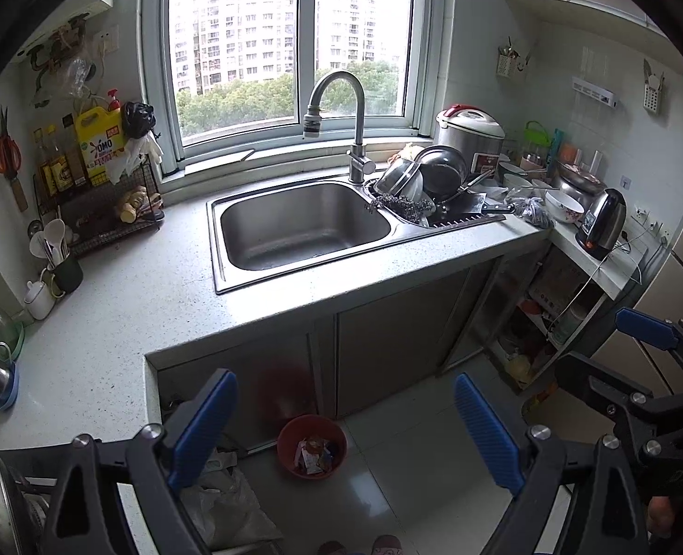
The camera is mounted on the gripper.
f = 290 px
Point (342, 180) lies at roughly 31.7 inches from the camera.
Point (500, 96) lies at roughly 35.6 inches from the camera.
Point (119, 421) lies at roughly 10.4 inches from the camera.
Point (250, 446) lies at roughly 31.1 inches from the camera.
